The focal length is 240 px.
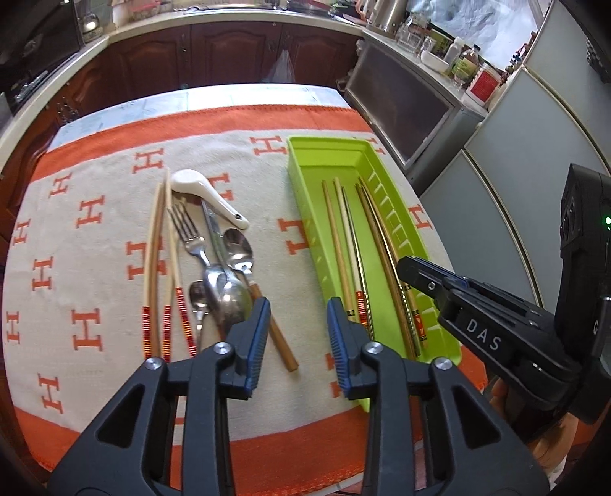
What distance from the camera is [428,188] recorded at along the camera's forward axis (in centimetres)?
67.9

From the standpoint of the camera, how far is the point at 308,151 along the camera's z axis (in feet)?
0.941

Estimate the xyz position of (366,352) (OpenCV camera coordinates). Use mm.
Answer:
(24, 40, 74)

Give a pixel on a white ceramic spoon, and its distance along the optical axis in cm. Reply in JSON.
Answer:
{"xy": [208, 198], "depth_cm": 24.2}

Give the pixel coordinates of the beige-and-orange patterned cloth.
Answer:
(96, 275)

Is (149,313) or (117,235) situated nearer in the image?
(149,313)

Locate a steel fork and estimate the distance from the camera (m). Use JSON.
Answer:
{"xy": [189, 237], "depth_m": 0.227}

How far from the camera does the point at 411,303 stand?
236mm

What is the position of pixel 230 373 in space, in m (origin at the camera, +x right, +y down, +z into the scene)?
(-0.024, 0.047, 0.070)

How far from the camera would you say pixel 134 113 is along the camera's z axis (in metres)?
0.314

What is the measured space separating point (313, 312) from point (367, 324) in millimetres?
57

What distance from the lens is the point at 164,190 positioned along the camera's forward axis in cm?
24.6

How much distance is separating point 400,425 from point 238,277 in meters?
0.192

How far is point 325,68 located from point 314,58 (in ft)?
0.266

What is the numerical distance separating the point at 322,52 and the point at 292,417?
118.9cm

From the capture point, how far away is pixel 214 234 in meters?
0.227

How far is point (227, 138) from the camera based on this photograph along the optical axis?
12.14 inches

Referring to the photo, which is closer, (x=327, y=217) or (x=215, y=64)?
(x=327, y=217)

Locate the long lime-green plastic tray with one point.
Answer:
(306,214)

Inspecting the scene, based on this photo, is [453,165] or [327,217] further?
[453,165]

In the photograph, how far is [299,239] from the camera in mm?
255
